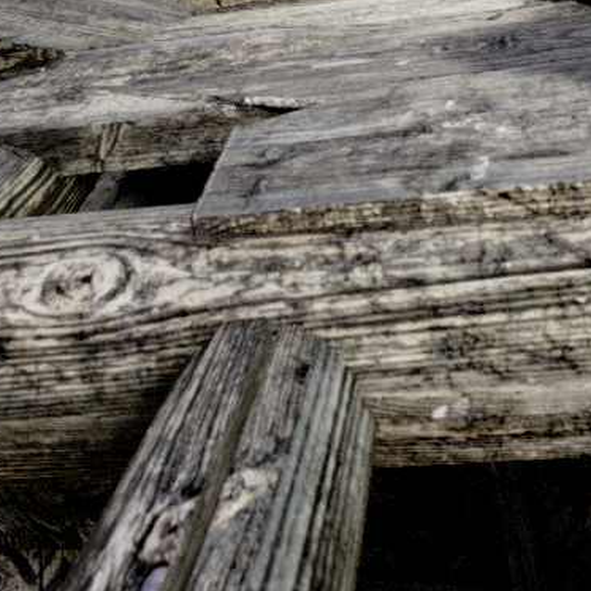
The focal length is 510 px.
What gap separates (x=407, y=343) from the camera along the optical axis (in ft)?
2.26

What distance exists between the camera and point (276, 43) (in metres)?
1.41

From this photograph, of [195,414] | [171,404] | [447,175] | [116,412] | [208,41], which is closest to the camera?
[195,414]

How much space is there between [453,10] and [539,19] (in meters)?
0.29

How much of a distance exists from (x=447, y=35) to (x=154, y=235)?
99 centimetres

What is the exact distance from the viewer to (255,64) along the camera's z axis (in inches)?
52.3

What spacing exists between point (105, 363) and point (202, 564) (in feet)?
1.17

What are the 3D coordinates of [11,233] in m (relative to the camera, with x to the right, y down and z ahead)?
(-0.46, -0.11, 0.89)

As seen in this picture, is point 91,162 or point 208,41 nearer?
point 91,162

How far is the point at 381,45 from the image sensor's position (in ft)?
4.22

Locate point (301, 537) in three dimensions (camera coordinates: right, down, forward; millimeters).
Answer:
(11, 236, 558)

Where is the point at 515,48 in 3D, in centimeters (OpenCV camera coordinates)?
(54, -61, 111)

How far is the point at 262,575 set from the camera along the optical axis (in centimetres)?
52

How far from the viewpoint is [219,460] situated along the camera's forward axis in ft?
1.94

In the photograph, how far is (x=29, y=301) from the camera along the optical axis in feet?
2.66

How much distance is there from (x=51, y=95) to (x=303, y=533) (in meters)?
1.34

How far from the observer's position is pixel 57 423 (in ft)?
2.65

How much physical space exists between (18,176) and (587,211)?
1244 millimetres

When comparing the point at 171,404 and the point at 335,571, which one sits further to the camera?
the point at 171,404

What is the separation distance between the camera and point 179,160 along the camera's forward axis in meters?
1.30

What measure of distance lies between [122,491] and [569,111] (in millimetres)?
850

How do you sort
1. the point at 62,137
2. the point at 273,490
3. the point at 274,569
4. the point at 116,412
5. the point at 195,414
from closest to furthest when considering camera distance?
the point at 274,569
the point at 273,490
the point at 195,414
the point at 116,412
the point at 62,137
